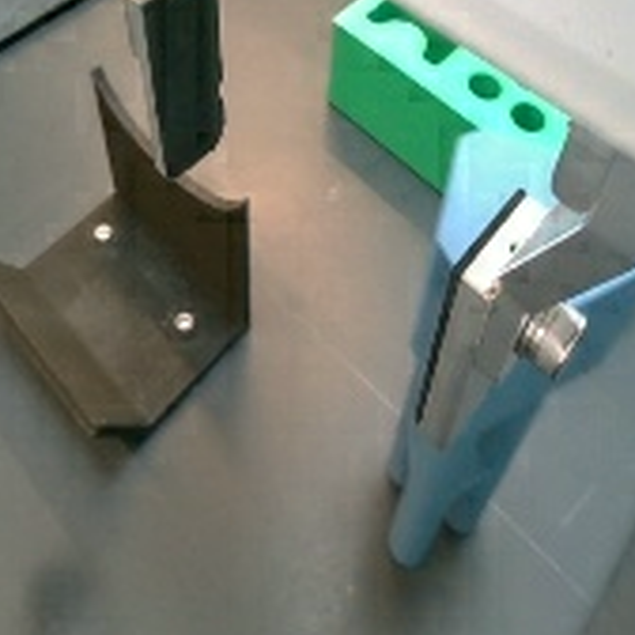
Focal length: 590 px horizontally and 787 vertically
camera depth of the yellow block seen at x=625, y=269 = Not in frame
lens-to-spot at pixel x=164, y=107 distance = 0.15 metres
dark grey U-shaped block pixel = x=126, y=289
